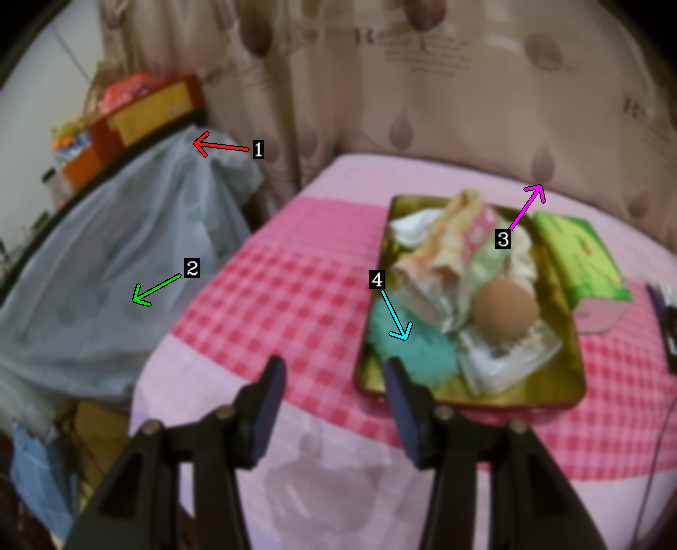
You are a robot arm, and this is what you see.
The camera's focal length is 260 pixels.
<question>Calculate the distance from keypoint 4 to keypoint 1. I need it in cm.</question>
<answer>73.6 cm or so.</answer>
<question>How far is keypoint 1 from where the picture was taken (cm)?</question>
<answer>About 56.5 cm.</answer>
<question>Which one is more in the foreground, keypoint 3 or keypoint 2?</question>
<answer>It's keypoint 3.</answer>
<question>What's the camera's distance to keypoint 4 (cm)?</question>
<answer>Roughly 17.9 cm.</answer>
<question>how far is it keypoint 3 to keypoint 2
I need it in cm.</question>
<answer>It comes to 96.6 cm.</answer>
